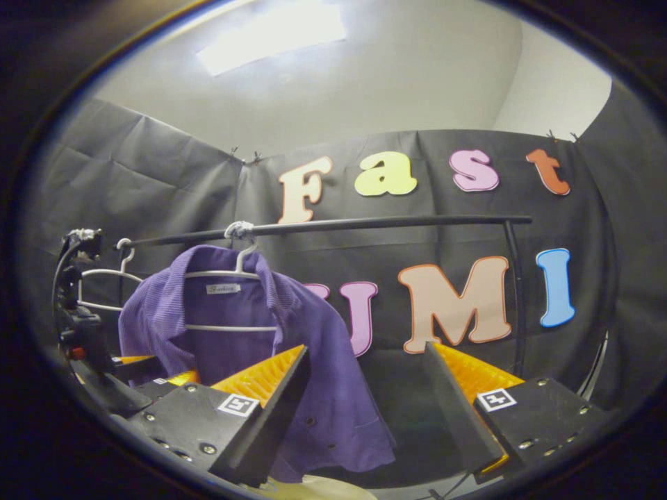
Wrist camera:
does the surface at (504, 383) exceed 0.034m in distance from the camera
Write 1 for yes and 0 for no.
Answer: 1
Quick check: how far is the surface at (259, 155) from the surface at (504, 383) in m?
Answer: 1.383
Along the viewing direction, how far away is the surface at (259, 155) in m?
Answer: 1.136
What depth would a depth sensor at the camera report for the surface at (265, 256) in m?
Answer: 0.863
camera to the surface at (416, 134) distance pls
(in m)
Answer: 0.807
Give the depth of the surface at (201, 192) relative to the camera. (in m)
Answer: 0.812
